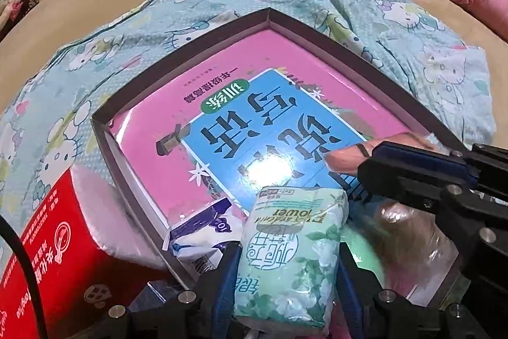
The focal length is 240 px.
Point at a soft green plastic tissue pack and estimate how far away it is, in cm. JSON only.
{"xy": [287, 270], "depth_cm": 9.6}
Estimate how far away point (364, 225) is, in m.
0.148
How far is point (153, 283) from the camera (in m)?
0.102
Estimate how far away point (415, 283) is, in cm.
15.6
